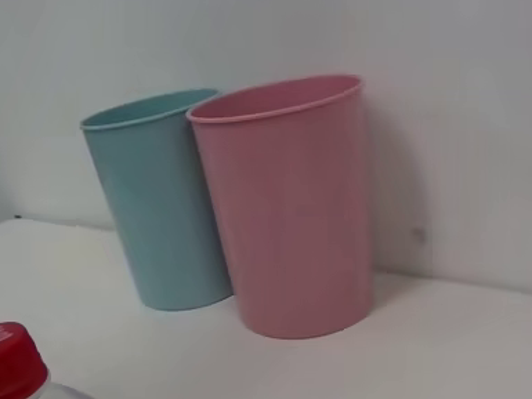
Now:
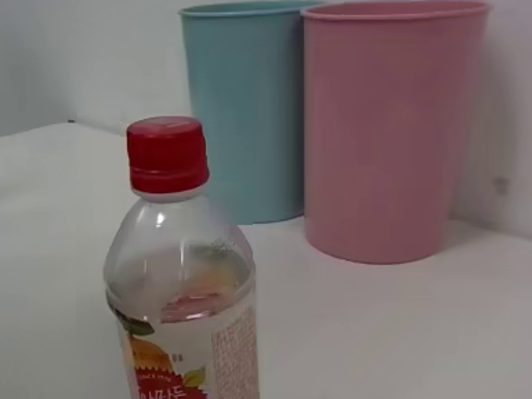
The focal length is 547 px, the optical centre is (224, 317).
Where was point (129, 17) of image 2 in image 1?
[49, 117]
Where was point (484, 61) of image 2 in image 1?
[376, 125]
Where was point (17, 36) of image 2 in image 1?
out of view
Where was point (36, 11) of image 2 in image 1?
out of view
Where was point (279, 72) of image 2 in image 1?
[182, 167]
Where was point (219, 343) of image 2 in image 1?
out of view
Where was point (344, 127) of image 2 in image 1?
[247, 217]
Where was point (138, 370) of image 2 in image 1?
out of view
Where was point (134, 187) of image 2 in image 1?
out of view
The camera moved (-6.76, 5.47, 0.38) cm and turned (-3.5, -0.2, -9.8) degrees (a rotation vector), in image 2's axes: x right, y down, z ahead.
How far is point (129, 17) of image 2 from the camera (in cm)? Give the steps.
In image 1: (49, 117)
Lens distortion: small
With the camera's turn undone = (49, 117) rotated by (3.5, 0.2, 9.8) degrees = (87, 51)
Shift in x = 87 - 129 = -42 px
Pixels from centre = 87 - 224 = -137 px
Depth = (focal length * move right - pixels from centre * move ahead) / shift = (547 * (-6.76) - (-137) * 0.38) / (-42) = (-3697.72 - (-52.06)) / (-42) = -3645.66 / (-42) = 86.8 cm
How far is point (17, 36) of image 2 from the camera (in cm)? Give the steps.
In image 1: out of view, so can't triangulate
Depth by eye: about 112.4 cm
